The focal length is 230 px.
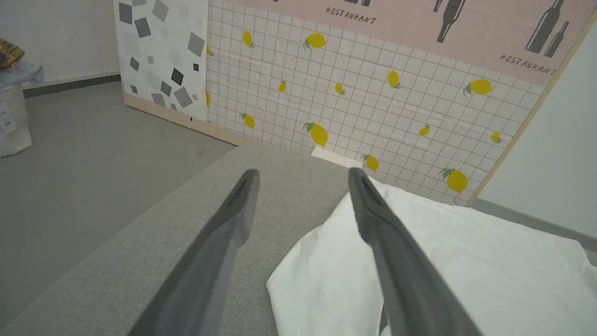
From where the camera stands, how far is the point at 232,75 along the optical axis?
1034 mm

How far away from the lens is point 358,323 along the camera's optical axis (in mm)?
225

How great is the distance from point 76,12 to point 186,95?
894 mm

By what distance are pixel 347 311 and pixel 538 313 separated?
0.250m

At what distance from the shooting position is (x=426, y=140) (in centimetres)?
89.3

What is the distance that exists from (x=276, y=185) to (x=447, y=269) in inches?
10.81

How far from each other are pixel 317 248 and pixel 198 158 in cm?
94.9

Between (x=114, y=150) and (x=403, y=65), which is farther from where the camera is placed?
(x=114, y=150)

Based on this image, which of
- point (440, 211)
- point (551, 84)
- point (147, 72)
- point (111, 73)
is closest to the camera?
point (440, 211)

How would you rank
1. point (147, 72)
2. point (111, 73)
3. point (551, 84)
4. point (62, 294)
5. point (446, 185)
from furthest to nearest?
point (111, 73) > point (147, 72) > point (446, 185) > point (551, 84) > point (62, 294)

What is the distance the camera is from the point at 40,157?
2.984 ft

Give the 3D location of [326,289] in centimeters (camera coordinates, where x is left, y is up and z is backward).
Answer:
(-3.3, -14.5, -25.1)

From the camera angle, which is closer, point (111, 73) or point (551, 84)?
point (551, 84)

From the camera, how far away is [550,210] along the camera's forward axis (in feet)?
3.293

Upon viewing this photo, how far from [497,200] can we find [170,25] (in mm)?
1734

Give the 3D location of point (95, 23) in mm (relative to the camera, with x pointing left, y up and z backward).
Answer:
(1249, 842, -1359)

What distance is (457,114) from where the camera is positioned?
2.696 feet

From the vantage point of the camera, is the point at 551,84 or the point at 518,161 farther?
the point at 518,161

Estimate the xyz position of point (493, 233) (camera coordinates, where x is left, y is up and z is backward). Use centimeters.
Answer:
(-34.2, -13.1, -38.5)

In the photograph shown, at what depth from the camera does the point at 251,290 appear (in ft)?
0.789

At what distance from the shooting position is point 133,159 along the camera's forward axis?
1.009m

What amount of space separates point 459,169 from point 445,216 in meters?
0.622

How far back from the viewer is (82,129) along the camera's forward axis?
1.111m
